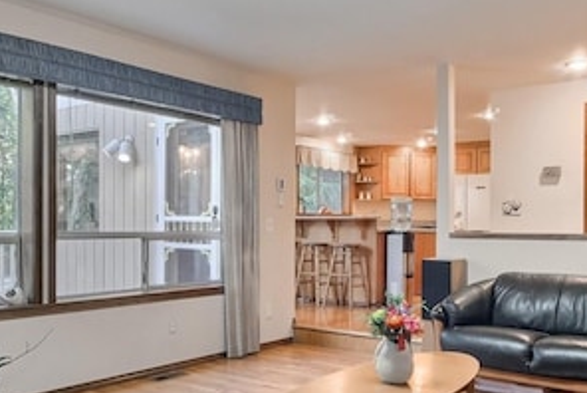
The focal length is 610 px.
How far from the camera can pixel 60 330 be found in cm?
419

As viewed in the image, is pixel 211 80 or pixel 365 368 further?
pixel 211 80

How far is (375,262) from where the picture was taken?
821cm

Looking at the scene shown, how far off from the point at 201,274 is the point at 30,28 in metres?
2.53

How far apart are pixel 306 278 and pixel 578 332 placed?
177 inches

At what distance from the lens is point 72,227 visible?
4.47 metres

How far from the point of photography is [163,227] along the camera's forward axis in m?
5.32

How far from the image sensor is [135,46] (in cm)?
476

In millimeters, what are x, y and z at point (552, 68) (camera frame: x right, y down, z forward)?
(2318, -1139, 5629)

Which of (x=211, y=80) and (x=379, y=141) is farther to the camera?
(x=379, y=141)

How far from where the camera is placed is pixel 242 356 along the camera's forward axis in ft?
17.9

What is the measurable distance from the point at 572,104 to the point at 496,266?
77.9 inches

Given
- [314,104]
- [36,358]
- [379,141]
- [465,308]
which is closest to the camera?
[36,358]

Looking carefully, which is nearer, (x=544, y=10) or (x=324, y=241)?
(x=544, y=10)

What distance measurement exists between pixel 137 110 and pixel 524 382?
139 inches

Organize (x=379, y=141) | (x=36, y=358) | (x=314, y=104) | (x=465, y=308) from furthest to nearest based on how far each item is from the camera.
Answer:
(x=379, y=141) > (x=314, y=104) > (x=465, y=308) > (x=36, y=358)

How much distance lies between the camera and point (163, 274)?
17.1 feet

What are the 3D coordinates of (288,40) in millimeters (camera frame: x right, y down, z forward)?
(-43, -1195, 4806)

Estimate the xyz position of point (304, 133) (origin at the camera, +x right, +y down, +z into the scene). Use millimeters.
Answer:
(159, -946, 9493)

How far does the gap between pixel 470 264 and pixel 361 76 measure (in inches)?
80.5

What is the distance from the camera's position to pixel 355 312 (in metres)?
7.42

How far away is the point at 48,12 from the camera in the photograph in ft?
13.6

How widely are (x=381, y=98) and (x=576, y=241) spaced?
274cm
